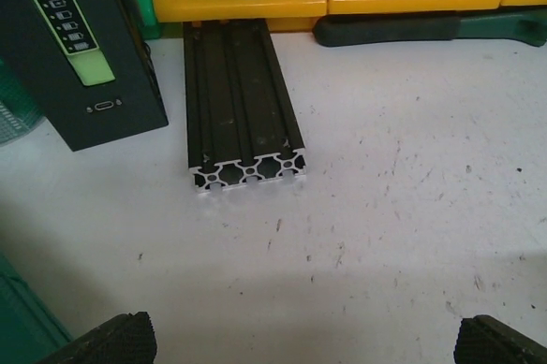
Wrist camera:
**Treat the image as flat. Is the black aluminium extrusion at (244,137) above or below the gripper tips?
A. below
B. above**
B. above

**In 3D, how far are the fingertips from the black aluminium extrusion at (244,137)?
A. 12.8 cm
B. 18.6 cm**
A. 12.8 cm

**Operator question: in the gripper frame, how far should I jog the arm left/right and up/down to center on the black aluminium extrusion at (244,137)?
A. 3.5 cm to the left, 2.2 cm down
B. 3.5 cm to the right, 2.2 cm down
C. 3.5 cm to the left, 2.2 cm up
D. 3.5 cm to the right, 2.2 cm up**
C. 3.5 cm to the left, 2.2 cm up

